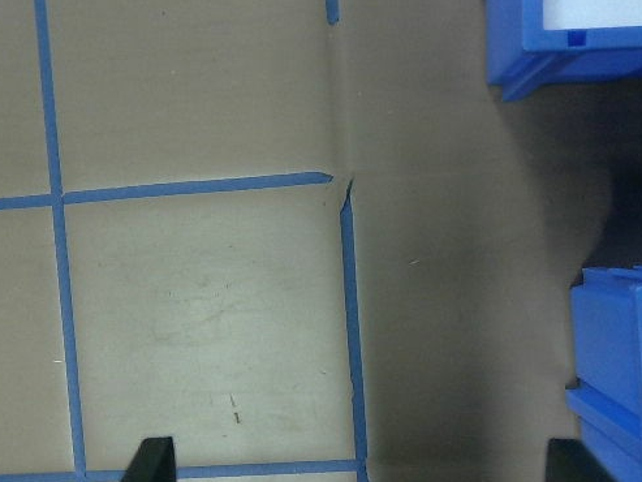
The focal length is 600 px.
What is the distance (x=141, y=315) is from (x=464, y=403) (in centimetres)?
27.3

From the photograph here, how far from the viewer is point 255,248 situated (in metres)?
0.489

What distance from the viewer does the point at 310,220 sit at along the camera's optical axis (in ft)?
1.599

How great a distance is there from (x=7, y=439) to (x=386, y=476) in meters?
0.322

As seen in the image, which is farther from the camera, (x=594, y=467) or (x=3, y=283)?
(x=3, y=283)

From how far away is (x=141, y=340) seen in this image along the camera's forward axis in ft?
1.621

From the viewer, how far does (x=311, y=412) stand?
49.0 centimetres

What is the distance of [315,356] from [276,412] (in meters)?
0.057

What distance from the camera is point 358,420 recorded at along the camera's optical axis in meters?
0.489

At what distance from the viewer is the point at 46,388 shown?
1.633ft

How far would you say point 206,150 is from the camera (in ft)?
1.606

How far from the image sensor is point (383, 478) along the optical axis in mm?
489

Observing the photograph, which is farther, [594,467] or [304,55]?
[304,55]

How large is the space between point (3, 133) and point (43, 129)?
35 millimetres

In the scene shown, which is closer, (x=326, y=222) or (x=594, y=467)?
(x=594, y=467)

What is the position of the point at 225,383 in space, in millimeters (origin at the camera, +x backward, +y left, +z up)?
(-492, 79, -118)

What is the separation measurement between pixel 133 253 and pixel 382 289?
0.677 ft

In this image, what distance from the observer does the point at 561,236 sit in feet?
1.577

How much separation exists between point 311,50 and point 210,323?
236 mm

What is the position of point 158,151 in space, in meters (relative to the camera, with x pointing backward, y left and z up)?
(-0.491, 0.133, 0.073)

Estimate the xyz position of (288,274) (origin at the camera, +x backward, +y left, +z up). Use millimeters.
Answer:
(-489, 27, -27)
